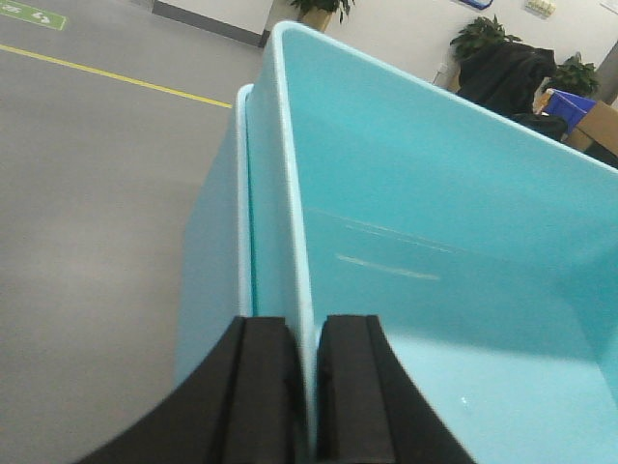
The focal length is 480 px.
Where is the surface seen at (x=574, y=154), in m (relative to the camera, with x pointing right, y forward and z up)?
(0.165, 0.289, 0.034)

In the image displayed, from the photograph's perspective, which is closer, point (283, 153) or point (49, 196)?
point (283, 153)

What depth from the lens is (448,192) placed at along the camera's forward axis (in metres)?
0.287

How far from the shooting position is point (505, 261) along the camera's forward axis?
13.82 inches

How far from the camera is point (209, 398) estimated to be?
0.272 ft

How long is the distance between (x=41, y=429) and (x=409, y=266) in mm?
1218

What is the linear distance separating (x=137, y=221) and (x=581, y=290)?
4.938ft

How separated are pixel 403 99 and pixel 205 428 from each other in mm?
201

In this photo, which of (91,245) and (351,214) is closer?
(351,214)

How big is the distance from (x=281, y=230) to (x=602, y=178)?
26.5cm

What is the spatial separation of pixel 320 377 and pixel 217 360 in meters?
0.023

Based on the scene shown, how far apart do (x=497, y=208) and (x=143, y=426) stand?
0.903 feet

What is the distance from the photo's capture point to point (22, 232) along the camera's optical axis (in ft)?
4.778

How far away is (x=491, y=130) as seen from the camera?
0.260 m

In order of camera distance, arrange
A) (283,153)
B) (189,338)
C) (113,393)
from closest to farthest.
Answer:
1. (283,153)
2. (189,338)
3. (113,393)

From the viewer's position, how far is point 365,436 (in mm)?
78

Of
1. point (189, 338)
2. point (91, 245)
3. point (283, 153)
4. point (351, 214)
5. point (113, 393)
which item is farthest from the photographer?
point (91, 245)

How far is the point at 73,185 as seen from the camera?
5.579ft

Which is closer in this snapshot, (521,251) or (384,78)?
(384,78)

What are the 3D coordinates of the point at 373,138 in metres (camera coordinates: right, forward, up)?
(0.039, 0.250, 0.037)

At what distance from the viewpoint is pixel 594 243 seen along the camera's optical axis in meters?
0.349

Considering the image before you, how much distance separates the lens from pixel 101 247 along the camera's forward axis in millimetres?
1510

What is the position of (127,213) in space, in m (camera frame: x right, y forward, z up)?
(-0.595, 1.680, -0.010)
